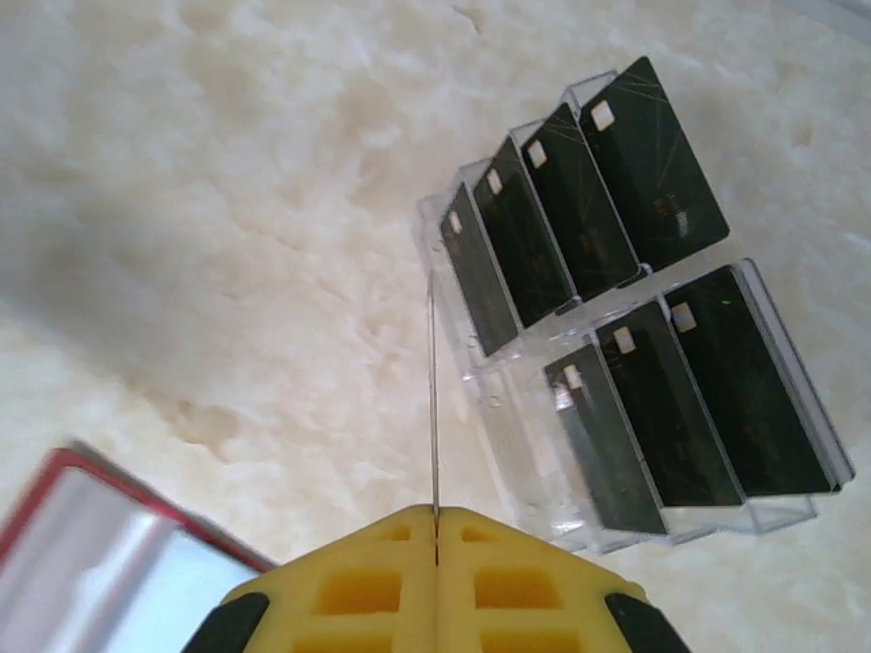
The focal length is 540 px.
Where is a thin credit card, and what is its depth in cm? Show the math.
Location: (670, 211)
Edges: (610, 84), (689, 255)
Span in pixels = √((689 - 610)² + (255 - 84)²) = 188 px
Actual span ≈ 8.1 cm
Depth = focal length · actual span / span in pixels = 540 · 8.1 / 188 = 23.3 cm
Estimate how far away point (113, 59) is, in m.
0.352
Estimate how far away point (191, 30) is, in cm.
35.6
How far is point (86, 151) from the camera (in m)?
0.339
